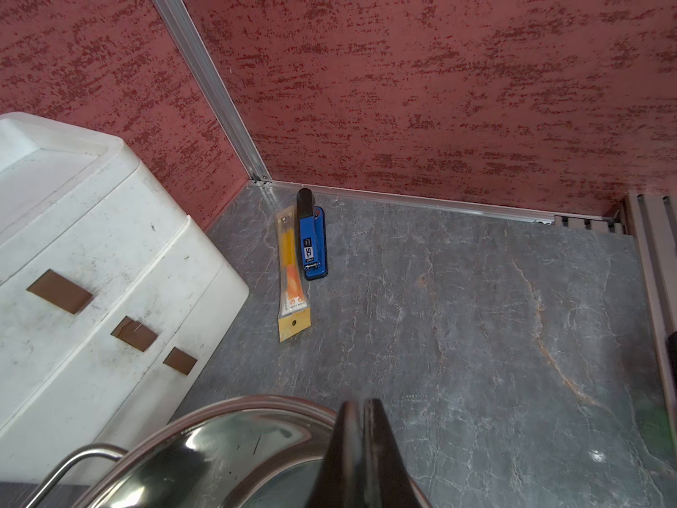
Question: Find which of the blue-and-black stapler at pixel x=313, y=241 and the point at x=45, y=340 lies farther from the camera.
Answer: the blue-and-black stapler at pixel x=313, y=241

Question: What's the z-distance of the point at x=110, y=188 from the camera (inches)? Roughly is fine.
Answer: about 11 inches

Question: How far off is the orange-and-tan packet at pixel x=293, y=272 from the blue-and-black stapler at pixel x=313, y=241 (inches)? Roughly is fine.
Answer: about 2 inches

Question: At what distance from the camera does the orange-and-tan packet at pixel x=293, y=272 appear (inches)? Roughly is fine.
Answer: about 18 inches

Question: How far from the camera would you say the point at x=522, y=213 is (inches)? Roughly is fine.
Answer: about 19 inches

Question: What is the distance between the point at x=110, y=188 and the point at x=334, y=128, measured point to point (inches)? Roughly is fine.
Answer: about 15 inches

